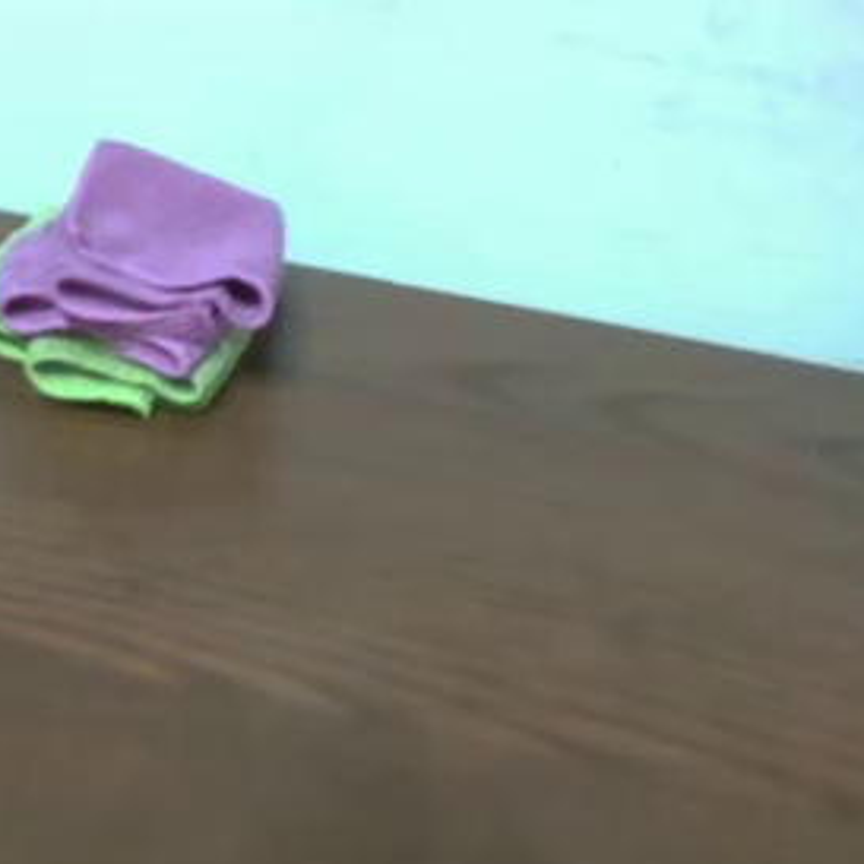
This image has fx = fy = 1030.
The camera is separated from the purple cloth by 45.0 cm.
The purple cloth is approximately 10.5 cm in width.
